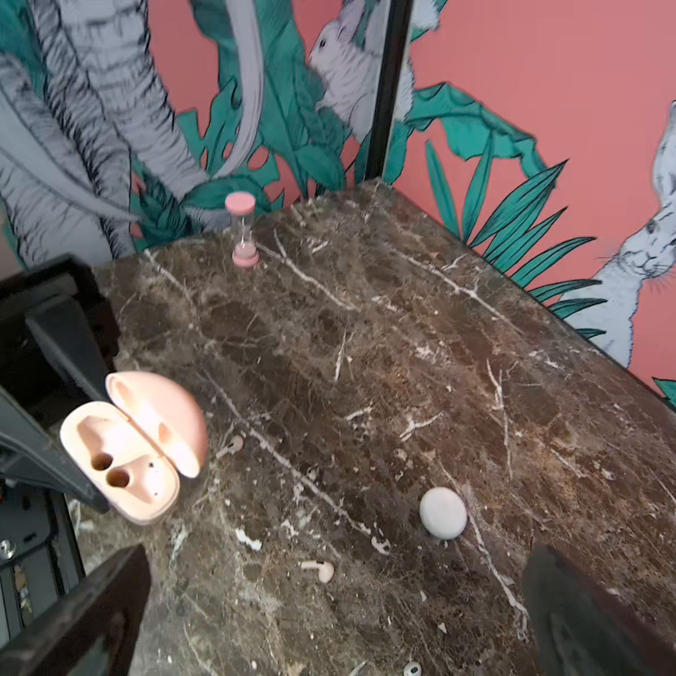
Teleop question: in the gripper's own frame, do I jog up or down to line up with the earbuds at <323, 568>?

down

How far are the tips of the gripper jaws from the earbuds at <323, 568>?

roughly 31.0 cm

